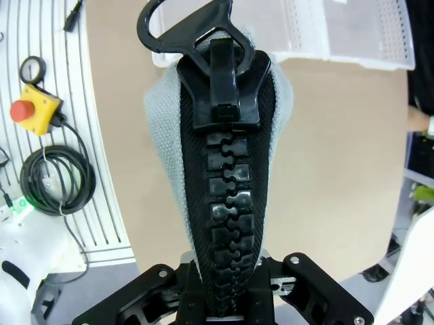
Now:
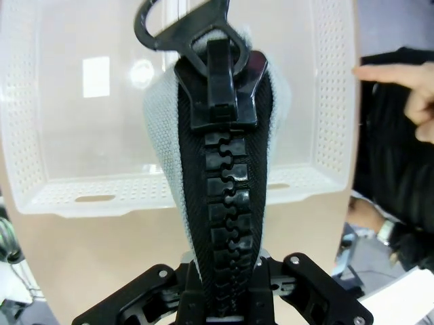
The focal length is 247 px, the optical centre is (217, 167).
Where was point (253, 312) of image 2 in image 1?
on the gripper
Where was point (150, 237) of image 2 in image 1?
hidden
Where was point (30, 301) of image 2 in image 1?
[83, 269]
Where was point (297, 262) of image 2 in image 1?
on the gripper
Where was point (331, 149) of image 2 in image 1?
[397, 43]
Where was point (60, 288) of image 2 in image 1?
[154, 208]
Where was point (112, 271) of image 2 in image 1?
hidden
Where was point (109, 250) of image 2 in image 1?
hidden
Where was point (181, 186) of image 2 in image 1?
moved
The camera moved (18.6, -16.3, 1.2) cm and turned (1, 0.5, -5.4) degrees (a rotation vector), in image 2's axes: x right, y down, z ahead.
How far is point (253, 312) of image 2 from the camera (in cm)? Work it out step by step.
Same point in image 1: it moves with the camera, so can't triangulate
Depth ≈ 7.4 cm
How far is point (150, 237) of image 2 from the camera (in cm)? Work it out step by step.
Same point in image 1: hidden, so can't triangulate
Depth ≈ 35.2 cm
